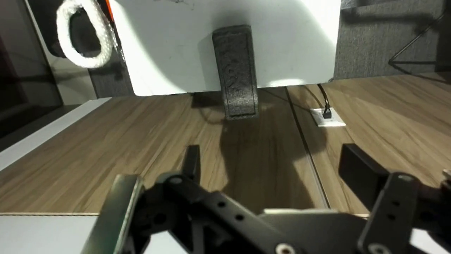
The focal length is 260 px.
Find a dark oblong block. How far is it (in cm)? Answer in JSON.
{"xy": [236, 70], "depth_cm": 33.8}
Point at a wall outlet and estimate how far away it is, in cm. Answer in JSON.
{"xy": [327, 121], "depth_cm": 83.6}
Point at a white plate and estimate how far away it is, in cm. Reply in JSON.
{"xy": [292, 53], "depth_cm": 35.0}
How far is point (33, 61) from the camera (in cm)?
129.9
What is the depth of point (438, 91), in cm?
95.8
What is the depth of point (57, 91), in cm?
140.1
